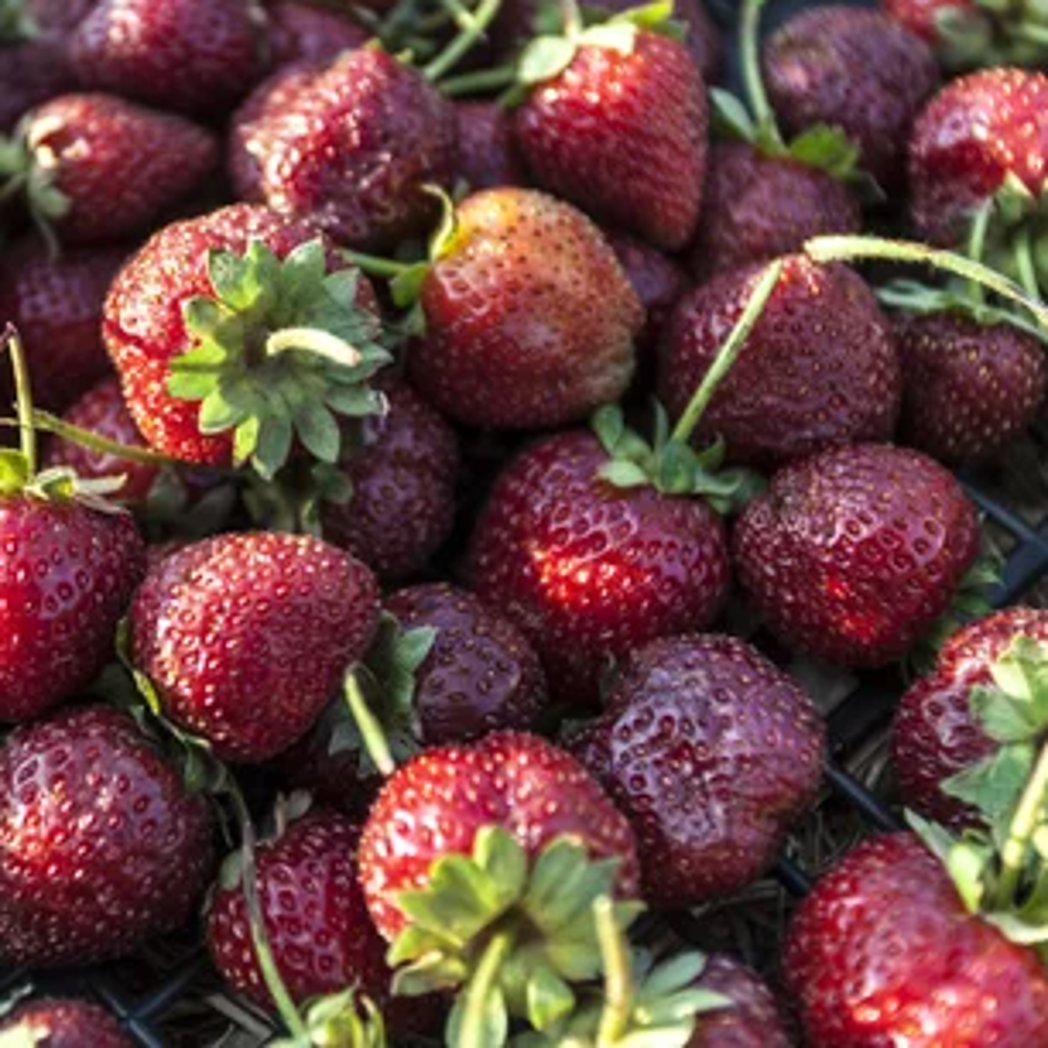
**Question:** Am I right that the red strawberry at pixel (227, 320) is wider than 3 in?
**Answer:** No

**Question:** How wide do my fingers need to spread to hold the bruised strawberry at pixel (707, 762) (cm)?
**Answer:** 3.0 cm

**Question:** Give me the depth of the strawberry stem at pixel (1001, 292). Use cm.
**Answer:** 38.3 cm

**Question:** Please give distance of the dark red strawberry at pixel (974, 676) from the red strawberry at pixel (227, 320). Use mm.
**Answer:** 96 mm

